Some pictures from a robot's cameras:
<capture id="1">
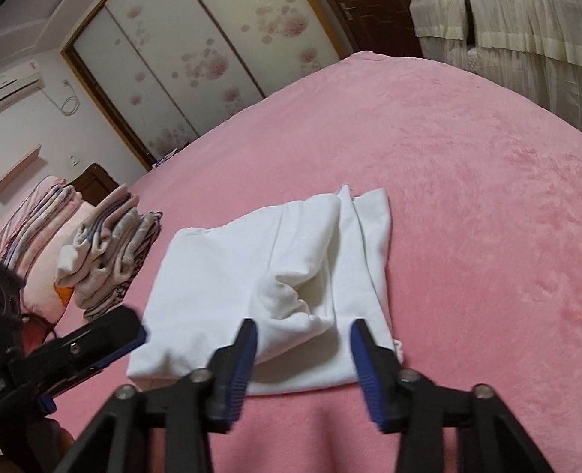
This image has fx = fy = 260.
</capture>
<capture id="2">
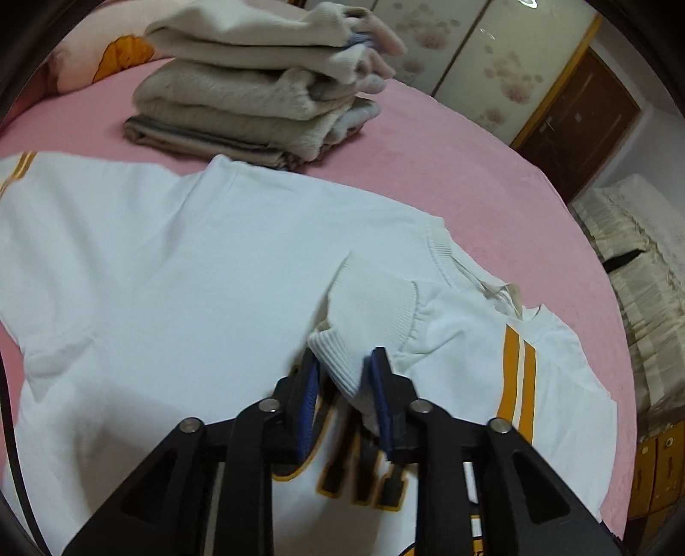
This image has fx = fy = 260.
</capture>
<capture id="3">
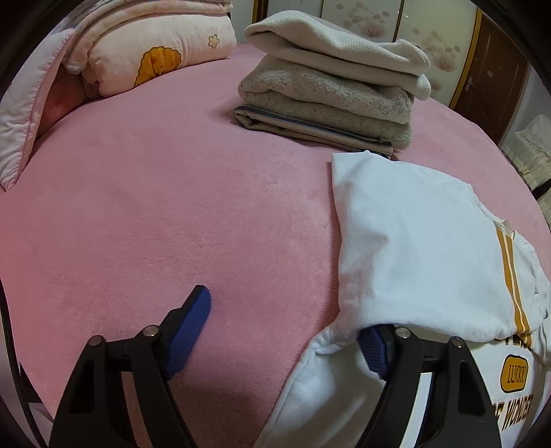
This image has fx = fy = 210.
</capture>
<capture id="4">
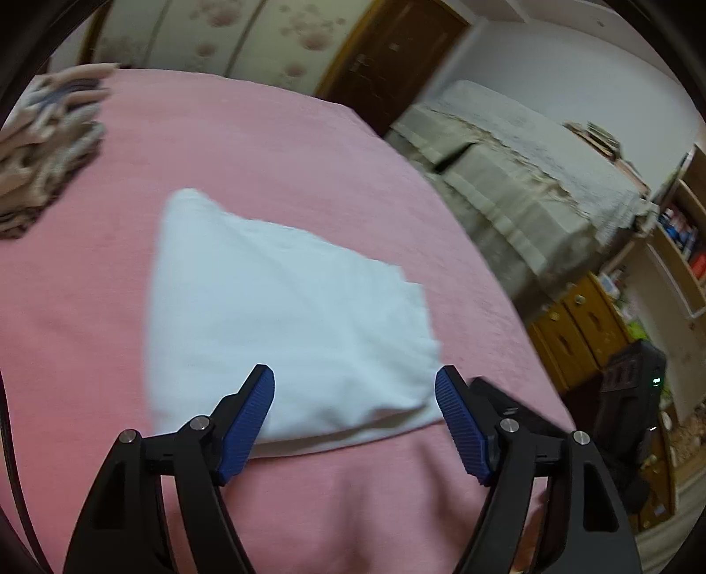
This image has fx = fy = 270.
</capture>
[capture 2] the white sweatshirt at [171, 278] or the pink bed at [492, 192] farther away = the pink bed
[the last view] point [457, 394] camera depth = 9.1 cm
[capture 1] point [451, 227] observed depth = 18.5 cm
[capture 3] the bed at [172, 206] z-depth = 14.8 cm
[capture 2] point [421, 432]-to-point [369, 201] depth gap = 12.8 cm
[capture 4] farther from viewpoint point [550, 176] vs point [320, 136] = point [550, 176]
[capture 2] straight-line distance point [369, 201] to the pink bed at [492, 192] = 28.4 cm
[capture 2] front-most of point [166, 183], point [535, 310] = point [166, 183]
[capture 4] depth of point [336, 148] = 62.7 cm
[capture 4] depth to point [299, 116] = 72.7 cm
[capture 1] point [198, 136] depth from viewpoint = 223.9 cm
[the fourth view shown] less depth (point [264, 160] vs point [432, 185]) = point [264, 160]
